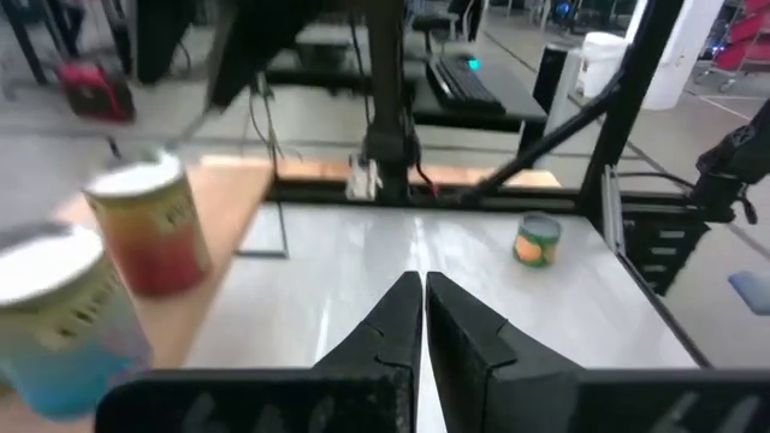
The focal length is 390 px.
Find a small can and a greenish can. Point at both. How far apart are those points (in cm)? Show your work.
Small can: at (140, 194), depth ≈ 25.6 cm
Greenish can: at (538, 235), depth ≈ 56.4 cm
Difference in the image plane ≈ 38.3 cm
Depth difference = 56.4 − 25.6 = 30.8 cm
Total distance = √(difference in the image plane² + depth difference²) = √(38.3² + 30.8²) = 49.1 cm
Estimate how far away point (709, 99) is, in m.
4.200
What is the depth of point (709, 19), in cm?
331.7
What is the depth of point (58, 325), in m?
0.190
